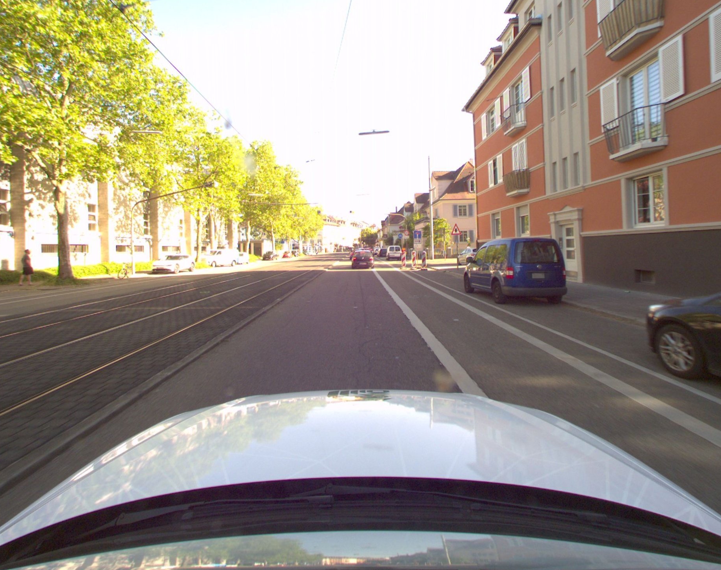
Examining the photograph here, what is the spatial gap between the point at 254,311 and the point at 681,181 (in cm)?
1108

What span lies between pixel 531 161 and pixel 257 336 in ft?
52.0

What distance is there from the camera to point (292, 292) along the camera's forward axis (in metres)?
13.2

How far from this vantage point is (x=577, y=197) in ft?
46.1

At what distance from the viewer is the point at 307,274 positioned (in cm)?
2193

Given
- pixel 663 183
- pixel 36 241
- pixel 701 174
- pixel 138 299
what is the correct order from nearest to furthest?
pixel 701 174, pixel 663 183, pixel 138 299, pixel 36 241

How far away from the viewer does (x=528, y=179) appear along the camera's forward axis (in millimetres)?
17627

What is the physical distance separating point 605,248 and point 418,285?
263 inches

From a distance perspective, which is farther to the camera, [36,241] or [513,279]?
[36,241]

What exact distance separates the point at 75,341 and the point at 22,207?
22407mm

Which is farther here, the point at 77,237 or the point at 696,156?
the point at 77,237

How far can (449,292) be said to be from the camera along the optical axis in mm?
13067

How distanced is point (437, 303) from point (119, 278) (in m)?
23.5

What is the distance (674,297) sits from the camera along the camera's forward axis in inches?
192

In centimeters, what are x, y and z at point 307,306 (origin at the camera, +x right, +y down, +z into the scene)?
(-145, 56, 1023)

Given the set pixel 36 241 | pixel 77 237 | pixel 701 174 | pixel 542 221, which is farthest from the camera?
pixel 77 237

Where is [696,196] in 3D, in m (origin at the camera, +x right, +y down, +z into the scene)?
(8.08, -2.11, 9.16)

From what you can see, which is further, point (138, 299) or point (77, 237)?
point (77, 237)

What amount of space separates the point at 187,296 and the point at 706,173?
14354 mm

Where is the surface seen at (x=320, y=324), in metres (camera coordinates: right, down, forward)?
(-0.84, 0.77, 7.88)

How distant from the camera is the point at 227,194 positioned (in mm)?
39603

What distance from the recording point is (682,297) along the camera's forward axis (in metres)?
4.68

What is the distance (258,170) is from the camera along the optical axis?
4831 cm
